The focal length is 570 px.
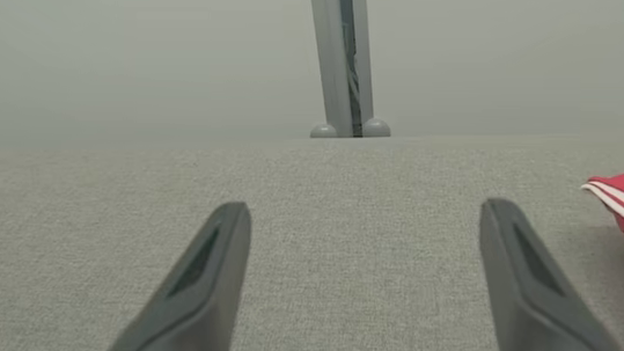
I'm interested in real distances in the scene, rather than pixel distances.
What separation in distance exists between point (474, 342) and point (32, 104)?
81.1 centimetres

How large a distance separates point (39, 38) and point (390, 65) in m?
0.498

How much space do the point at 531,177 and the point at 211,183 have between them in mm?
241

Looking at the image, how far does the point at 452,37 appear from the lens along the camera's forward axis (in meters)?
0.737

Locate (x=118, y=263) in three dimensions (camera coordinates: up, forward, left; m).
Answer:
(-0.055, 0.367, 0.121)

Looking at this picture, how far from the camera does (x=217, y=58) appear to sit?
80.4 cm

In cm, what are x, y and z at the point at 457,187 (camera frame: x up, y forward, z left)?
(-0.8, 40.4, -10.5)

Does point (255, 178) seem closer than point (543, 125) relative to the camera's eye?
Yes

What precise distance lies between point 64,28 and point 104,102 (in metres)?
0.116

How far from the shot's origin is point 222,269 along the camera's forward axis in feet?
0.314

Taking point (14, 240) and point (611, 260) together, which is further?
point (14, 240)

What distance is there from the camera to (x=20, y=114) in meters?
0.899

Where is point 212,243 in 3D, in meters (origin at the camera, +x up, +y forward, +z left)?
(-0.012, 0.101, 0.017)

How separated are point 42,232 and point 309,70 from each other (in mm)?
459

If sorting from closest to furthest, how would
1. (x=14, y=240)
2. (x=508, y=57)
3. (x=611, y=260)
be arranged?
(x=611, y=260) → (x=14, y=240) → (x=508, y=57)

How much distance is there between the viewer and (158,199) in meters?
0.432

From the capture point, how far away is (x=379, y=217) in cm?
38.0

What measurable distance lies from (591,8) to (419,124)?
265mm

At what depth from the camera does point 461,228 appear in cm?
36.0

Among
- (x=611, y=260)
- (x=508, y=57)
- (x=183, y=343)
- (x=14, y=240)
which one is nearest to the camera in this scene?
(x=183, y=343)

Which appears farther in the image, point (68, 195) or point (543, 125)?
point (543, 125)

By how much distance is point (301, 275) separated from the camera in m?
0.337

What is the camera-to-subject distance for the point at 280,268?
1.129 ft
